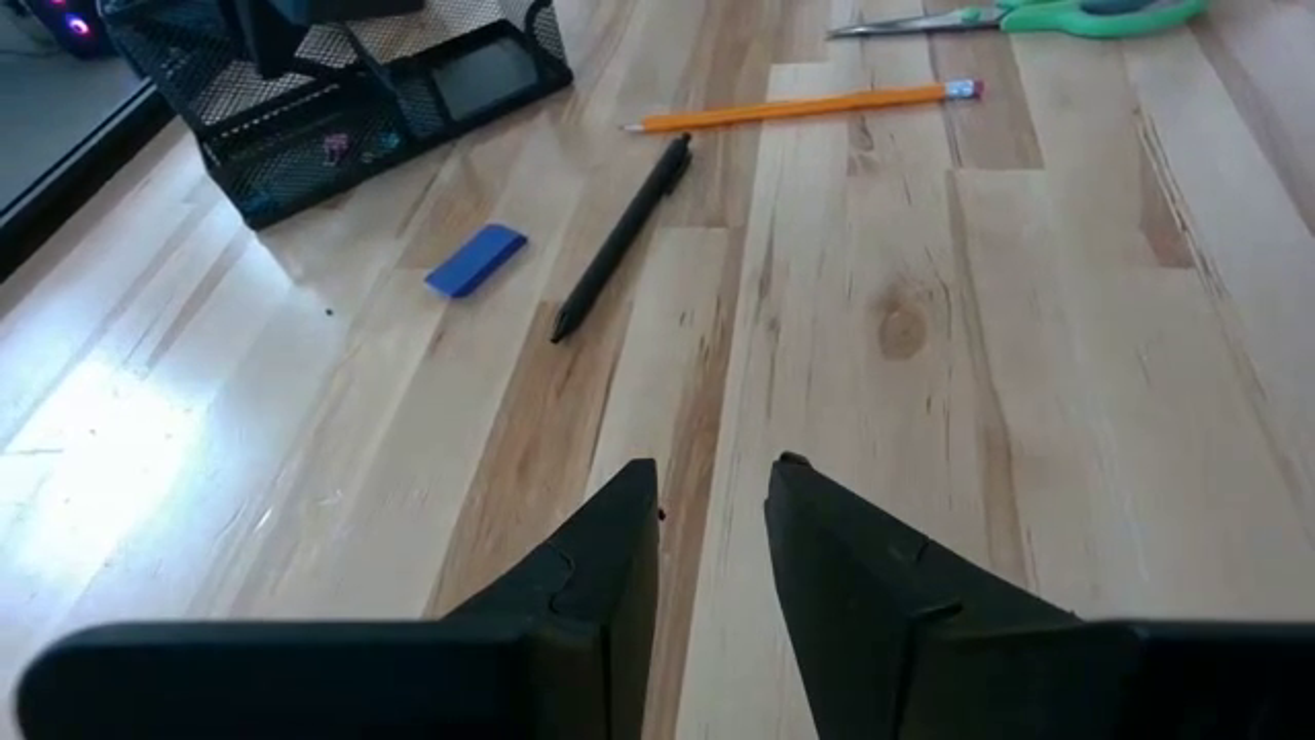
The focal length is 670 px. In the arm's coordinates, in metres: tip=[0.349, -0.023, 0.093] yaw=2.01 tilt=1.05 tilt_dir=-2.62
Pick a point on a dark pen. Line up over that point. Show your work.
Dark pen: at (668, 167)
Where the gripper would land: (751, 673)
Offset right in the picture ~ -0.020 m
Offset up in the picture ~ 0.233 m
Picture right, in the arm's axes = (cos(yaw), sin(yaw)) = (cos(2.01), sin(2.01)) = (-0.425, 0.905)
Picture up, in the arm's axes = (-sin(yaw), cos(yaw)) = (-0.905, -0.425)
Move = offset right * picture right + offset up * picture up = -0.020 * (-0.425, 0.905) + 0.233 * (-0.905, -0.425) = (-0.202, -0.117) m
Target = tip + move = (0.349, -0.023) + (-0.202, -0.117) = (0.147, -0.140) m
Distance to move = sqrt((-0.202)**2 + (-0.117)**2) = 0.233 m
Lined up before moving (within 0.02 m)? 0.233 >= 0.02, so no
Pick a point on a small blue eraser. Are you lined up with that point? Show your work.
Small blue eraser: at (496, 243)
Where the gripper would land: (751, 673)
Offset right in the picture ~ -0.102 m
Offset up in the picture ~ 0.194 m
Picture right, in the arm's axes = (cos(yaw), sin(yaw)) = (cos(2.01), sin(2.01)) = (-0.425, 0.905)
Picture up, in the arm's axes = (-sin(yaw), cos(yaw)) = (-0.905, -0.425)
Move = offset right * picture right + offset up * picture up = -0.102 * (-0.425, 0.905) + 0.194 * (-0.905, -0.425) = (-0.132, -0.175) m
Target = tip + move = (0.349, -0.023) + (-0.132, -0.175) = (0.217, -0.198) m
Distance to move = sqrt((-0.132)**2 + (-0.175)**2) = 0.219 m
Lined up (within 0.02 m)? 0.219 >= 0.02, so no
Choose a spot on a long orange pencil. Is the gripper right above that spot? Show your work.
Long orange pencil: at (966, 89)
Where the gripper would land: (751, 673)
Offset right in the picture ~ 0.133 m
Offset up in the picture ~ 0.270 m
Picture right, in the arm's axes = (cos(yaw), sin(yaw)) = (cos(2.01), sin(2.01)) = (-0.425, 0.905)
Picture up, in the arm's axes = (-sin(yaw), cos(yaw)) = (-0.905, -0.425)
Move = offset right * picture right + offset up * picture up = 0.133 * (-0.425, 0.905) + 0.270 * (-0.905, -0.425) = (-0.301, 0.006) m
Target = tip + move = (0.349, -0.023) + (-0.301, 0.006) = (0.048, -0.017) m
Distance to move = sqrt((-0.301)**2 + 0.006**2) = 0.301 m
Lined up (within 0.02 m)? 0.301 >= 0.02, so no
